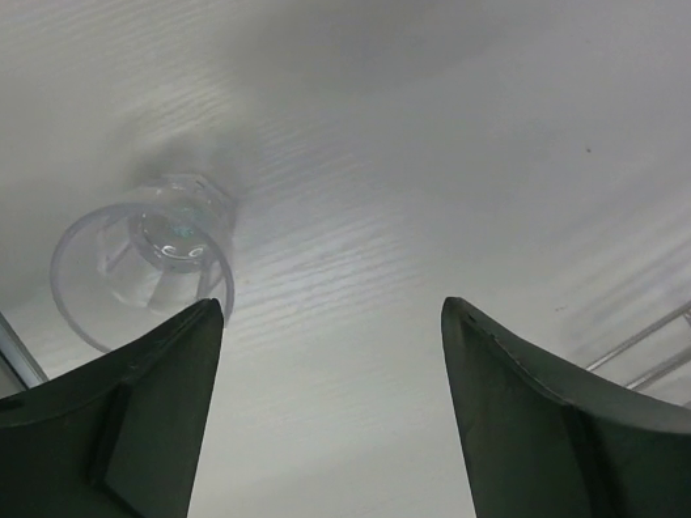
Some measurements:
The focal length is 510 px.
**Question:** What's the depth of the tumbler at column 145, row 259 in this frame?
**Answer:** 9.9 inches.

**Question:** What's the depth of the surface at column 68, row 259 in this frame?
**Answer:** 9.8 inches.

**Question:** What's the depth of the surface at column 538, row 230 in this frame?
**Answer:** 10.3 inches.

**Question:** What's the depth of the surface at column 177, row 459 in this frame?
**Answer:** 4.3 inches.

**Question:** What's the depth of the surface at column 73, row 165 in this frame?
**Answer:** 9.1 inches.

